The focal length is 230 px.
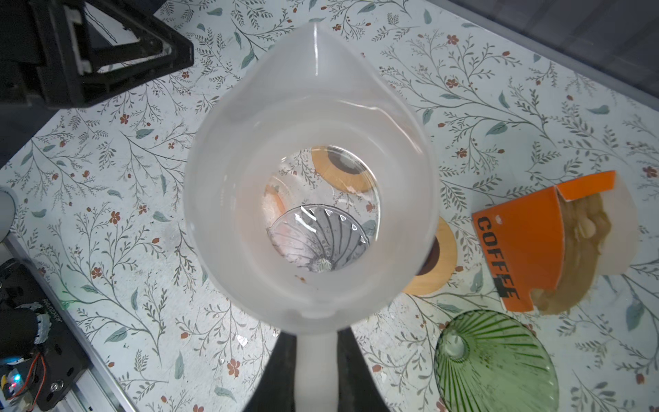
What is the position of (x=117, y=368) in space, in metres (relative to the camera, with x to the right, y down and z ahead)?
(-0.266, 0.209, 0.307)

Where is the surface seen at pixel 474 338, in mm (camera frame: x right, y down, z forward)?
(168, 138, 248)

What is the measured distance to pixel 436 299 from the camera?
28.4 centimetres

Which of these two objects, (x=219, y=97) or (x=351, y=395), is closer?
(x=351, y=395)

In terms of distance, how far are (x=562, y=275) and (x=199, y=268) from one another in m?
0.397

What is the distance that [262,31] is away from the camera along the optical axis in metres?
0.414

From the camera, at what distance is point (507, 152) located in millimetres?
317

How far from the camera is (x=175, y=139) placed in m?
0.381

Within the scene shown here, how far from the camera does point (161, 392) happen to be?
29.4 centimetres

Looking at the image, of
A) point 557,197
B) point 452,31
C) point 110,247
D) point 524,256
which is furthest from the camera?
point 452,31

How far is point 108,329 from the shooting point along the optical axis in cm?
32.0

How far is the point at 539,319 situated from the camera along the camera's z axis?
26.7cm

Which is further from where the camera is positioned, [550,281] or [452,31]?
[452,31]

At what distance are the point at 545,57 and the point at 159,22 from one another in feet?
1.633

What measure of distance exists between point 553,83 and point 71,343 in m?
0.755

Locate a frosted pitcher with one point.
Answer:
(313,89)

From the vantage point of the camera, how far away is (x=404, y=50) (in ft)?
1.224

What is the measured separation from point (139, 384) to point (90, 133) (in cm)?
38.6

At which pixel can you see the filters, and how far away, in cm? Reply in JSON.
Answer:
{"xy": [585, 228], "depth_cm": 19.2}
